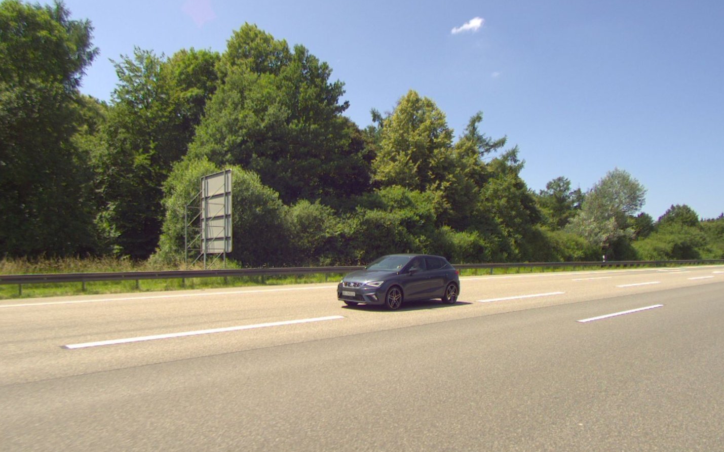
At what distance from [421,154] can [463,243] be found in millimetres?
9554

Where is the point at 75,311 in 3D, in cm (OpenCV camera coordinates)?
(-702, 200, 1159)

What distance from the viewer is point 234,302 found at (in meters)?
14.1

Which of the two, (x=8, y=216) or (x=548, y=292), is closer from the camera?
(x=548, y=292)

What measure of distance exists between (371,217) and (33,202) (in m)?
21.1

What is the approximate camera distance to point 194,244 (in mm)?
26346

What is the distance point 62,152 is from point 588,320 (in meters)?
31.5

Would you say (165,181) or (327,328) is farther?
(165,181)

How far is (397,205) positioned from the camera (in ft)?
132

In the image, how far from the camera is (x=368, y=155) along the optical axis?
168ft

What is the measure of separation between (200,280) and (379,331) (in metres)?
13.7

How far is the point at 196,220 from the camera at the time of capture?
90.2ft

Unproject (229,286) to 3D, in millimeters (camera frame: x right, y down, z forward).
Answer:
(-5658, 2458, 20859)

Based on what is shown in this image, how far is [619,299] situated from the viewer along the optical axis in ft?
54.5

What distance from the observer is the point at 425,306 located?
45.2ft

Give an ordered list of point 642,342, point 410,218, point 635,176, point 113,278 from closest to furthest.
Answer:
point 642,342 < point 113,278 < point 410,218 < point 635,176

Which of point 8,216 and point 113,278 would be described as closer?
point 113,278

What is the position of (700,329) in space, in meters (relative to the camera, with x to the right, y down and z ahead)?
(6.45, 1.94, 10.31)

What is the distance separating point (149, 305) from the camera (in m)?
13.0

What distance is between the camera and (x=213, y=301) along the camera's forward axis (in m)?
14.3

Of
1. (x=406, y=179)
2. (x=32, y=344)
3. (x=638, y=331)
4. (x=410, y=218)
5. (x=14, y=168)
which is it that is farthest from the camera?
(x=406, y=179)

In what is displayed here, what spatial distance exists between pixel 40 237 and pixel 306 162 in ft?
57.1

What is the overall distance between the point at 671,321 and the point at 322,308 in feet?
25.7
